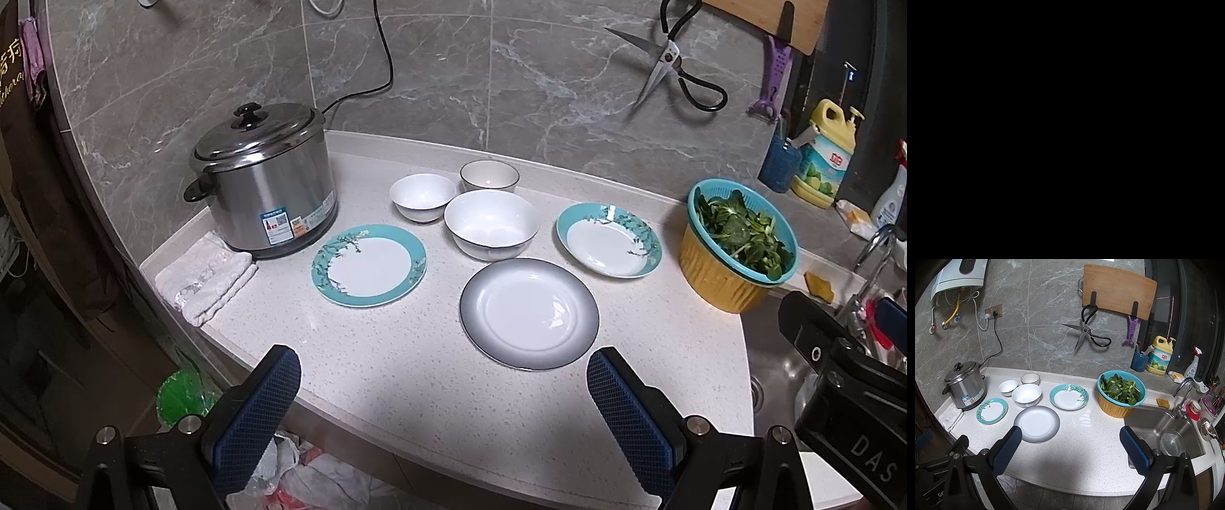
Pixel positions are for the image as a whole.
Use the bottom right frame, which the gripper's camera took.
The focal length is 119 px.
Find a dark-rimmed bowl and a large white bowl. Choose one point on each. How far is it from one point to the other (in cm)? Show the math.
Dark-rimmed bowl: at (1030, 379), depth ≈ 73.9 cm
Large white bowl: at (1026, 395), depth ≈ 64.5 cm
Offset across the image ≈ 10.4 cm
Depth offset = 73.9 − 64.5 = 9.4 cm
Straight-line distance = √(offset across the image² + depth offset²) = √(10.4² + 9.4²) = 14.0 cm
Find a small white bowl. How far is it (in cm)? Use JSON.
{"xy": [1008, 387], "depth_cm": 68.9}
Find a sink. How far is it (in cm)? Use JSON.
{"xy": [1165, 430], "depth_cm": 60.1}
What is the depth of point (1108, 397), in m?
0.477
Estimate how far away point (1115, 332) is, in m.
0.522
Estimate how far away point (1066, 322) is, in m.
0.537
